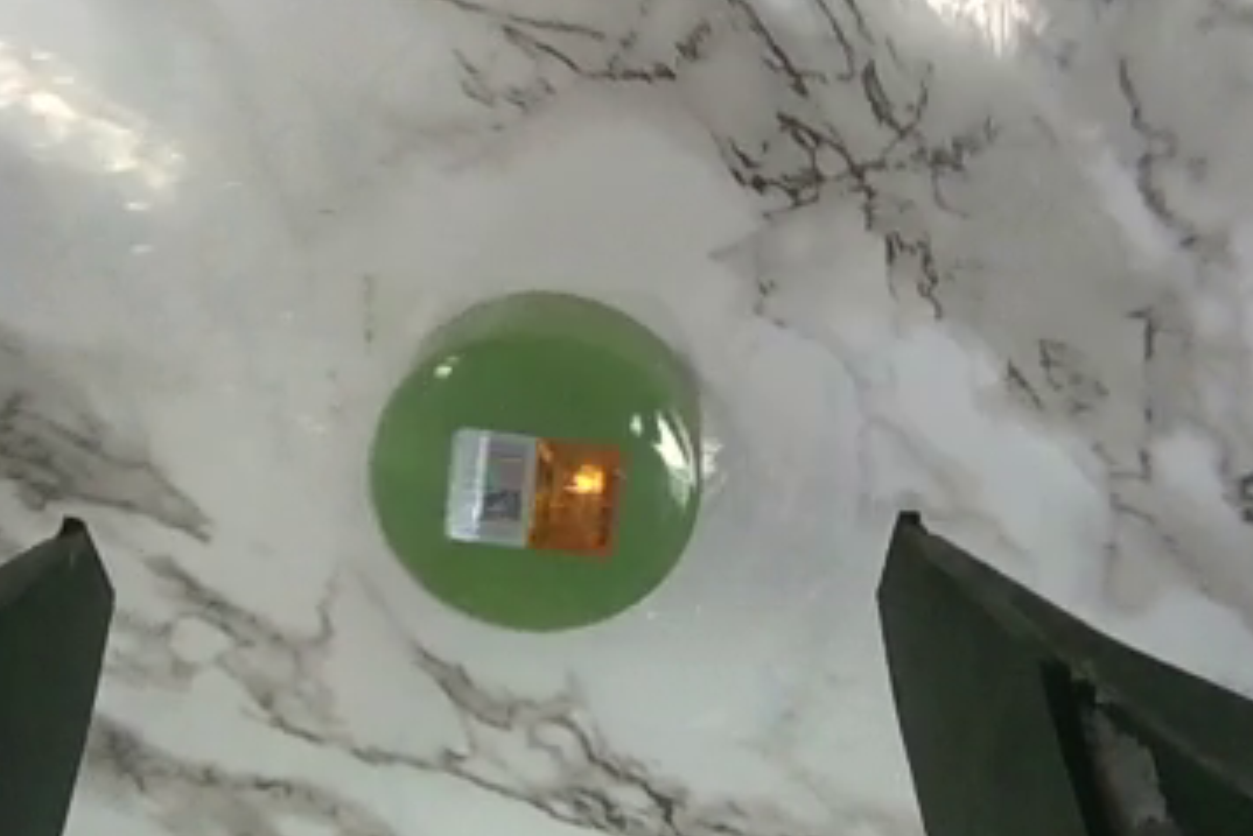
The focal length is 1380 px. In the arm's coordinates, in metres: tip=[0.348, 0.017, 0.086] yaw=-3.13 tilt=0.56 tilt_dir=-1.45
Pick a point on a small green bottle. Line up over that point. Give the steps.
Small green bottle: pixel (540, 431)
Going straight down, the gripper lands at: (528, 412)
Gap right in the image ≈ 0.002 m
Gap up in the image ≈ -0.003 m
Image right, in the arm's axes = (cos(yaw), sin(yaw)) = (cos(-3.13), sin(-3.13)) = (-1.000, -0.012)
Image up, in the arm's axes = (-sin(yaw), cos(yaw)) = (0.012, -1.000)
Move = gap right * image right + gap up * image up = 0.002 * (-1.000, -0.012) + (-0.003) * (0.012, -1.000) = (-0.002, 0.003) m
Goal = tip + move = (0.348, 0.017) + (-0.002, 0.003) = (0.346, 0.020) m
Distance to move = sqrt((-0.002)^2 + 0.003^2) = 0.004 m
Lined up before moving (within 0.02 m)? 0.004 < 0.02, so yes
